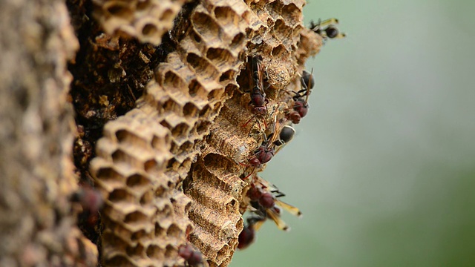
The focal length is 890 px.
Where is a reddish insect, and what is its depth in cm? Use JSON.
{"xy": [257, 90], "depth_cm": 14.3}
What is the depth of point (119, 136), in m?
0.120
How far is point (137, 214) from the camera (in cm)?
11.9
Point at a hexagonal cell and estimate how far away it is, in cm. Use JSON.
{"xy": [202, 67], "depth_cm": 13.1}
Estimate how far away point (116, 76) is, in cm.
12.9
